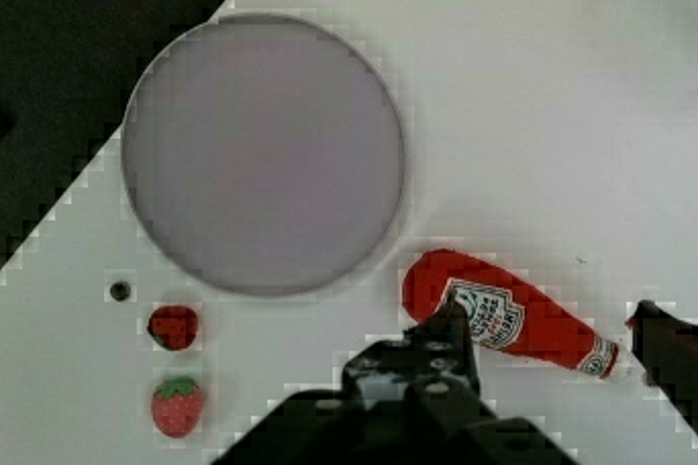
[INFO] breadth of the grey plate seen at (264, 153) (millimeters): 236
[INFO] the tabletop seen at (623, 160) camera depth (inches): 22
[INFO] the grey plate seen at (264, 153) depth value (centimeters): 54
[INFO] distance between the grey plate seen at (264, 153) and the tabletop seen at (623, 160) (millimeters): 319
